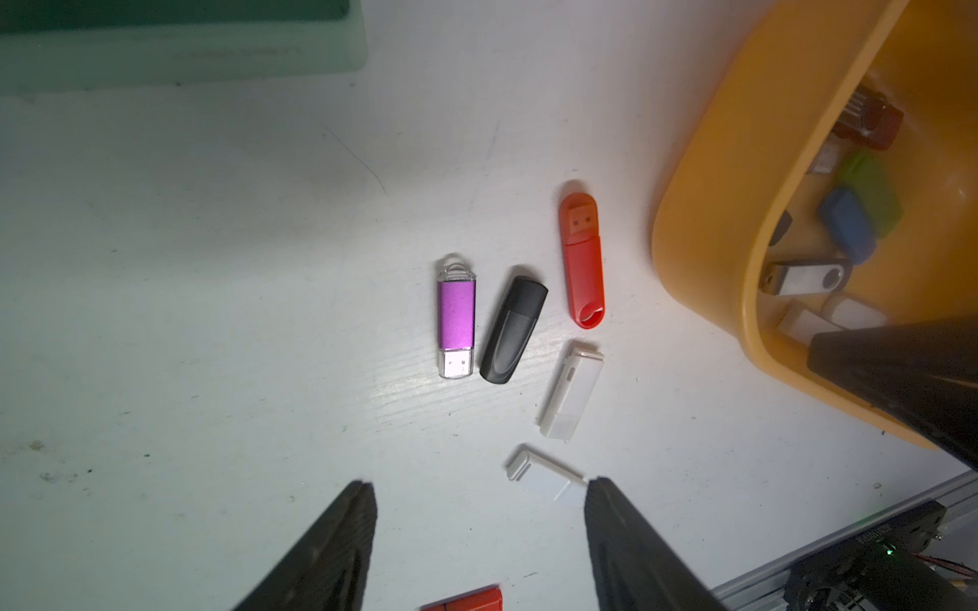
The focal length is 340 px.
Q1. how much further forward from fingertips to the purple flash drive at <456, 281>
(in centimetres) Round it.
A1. 8 cm in the pointing direction.

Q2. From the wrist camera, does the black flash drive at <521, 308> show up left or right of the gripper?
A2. From what I can see, right.

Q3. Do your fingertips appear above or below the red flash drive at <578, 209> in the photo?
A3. The fingertips appear below the red flash drive at <578, 209> in the photo.

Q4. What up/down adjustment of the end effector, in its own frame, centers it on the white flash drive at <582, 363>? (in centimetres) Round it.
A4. Shift 2 cm down.

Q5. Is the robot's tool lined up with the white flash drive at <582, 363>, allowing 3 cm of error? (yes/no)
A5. no

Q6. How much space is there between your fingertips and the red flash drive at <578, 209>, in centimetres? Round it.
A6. The gap is 11 cm.

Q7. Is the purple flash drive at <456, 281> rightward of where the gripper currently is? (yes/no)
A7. no

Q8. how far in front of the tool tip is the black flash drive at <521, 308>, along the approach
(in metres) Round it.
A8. 0.08 m ahead.

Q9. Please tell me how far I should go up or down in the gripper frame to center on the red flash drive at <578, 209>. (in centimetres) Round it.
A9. Shift 5 cm up.

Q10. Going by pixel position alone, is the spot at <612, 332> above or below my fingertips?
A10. The spot at <612, 332> appears above the fingertips in the 2D image.

